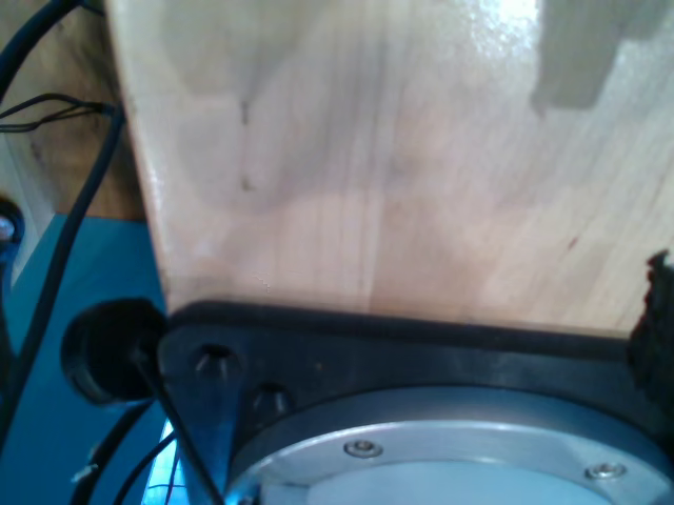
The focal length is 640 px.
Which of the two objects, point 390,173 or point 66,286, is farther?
point 66,286

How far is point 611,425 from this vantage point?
0.137m

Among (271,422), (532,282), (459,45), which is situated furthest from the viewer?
(271,422)

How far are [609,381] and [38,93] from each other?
1.061 meters

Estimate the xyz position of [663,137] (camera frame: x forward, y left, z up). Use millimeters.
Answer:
(99, -51, 18)

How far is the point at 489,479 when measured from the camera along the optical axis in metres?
0.137

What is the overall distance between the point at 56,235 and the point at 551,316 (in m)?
1.195

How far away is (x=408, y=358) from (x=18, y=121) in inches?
43.31

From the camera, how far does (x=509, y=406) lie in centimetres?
13.2

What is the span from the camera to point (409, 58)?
93 millimetres

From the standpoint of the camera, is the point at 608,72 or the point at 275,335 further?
the point at 275,335

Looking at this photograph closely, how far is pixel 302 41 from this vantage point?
9.2 cm

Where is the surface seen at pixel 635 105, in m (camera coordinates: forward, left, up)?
(0.096, -0.045, 0.022)

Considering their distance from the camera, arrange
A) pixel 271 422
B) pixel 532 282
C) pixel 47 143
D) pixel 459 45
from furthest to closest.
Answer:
pixel 47 143
pixel 271 422
pixel 532 282
pixel 459 45

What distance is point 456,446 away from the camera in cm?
13.8

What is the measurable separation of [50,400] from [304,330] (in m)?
0.956

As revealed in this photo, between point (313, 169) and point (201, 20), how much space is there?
0.029m

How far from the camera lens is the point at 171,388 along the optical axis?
14.7 centimetres

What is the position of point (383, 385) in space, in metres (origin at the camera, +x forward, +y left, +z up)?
(0.139, -0.011, -0.028)

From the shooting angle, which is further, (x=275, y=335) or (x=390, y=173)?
(x=275, y=335)

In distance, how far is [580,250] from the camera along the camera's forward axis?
0.117 m

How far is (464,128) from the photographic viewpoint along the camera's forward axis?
0.100m
